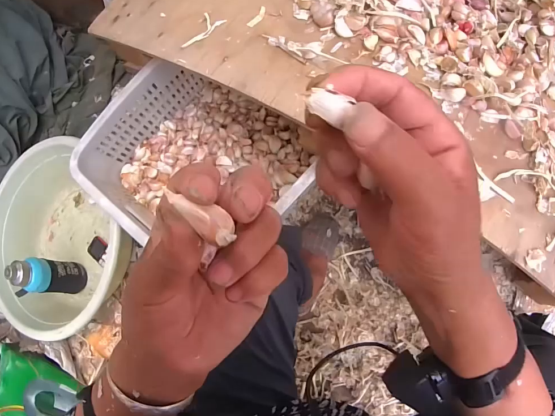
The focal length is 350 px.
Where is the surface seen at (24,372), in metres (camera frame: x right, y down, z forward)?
(-0.599, 0.343, 0.580)

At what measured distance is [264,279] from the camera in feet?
0.55

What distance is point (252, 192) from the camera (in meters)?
0.15

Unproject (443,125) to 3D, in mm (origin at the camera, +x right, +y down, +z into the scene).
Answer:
(74, -40, 144)

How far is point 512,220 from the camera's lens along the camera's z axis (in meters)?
0.35

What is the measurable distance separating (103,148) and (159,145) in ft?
0.42

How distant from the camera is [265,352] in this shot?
13.86 inches

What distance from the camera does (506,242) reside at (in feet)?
1.14

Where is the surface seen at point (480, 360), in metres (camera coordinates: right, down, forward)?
(0.130, 0.094, 0.179)

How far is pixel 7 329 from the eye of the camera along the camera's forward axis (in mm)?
647

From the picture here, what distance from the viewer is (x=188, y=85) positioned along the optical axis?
698mm

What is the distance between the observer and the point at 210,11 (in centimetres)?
44.4

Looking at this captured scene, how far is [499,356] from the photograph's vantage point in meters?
0.18
